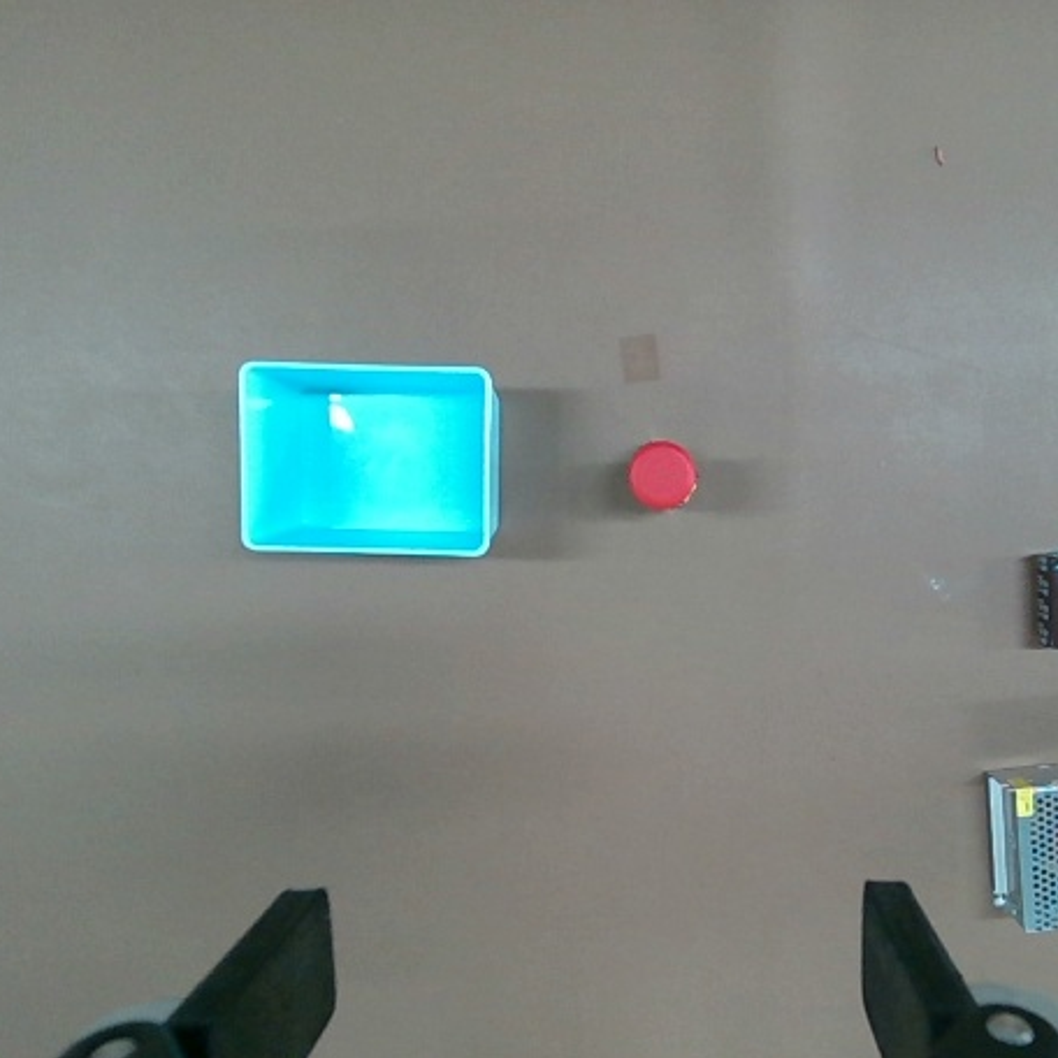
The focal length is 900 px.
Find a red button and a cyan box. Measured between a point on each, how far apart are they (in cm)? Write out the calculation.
Red button: pixel (664, 476), depth ≈ 51.3 cm
Cyan box: pixel (490, 462), depth ≈ 52.5 cm
Difference across the image ≈ 10.2 cm
Depth difference = 52.5 - 51.3 = 1.2 cm
Distance = sqrt(difference across the image^2 + depth difference^2) = sqrt(10.2^2 + 1.2^2) = 10.3 cm
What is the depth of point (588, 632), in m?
0.598
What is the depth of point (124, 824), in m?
0.605
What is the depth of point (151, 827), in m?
0.605
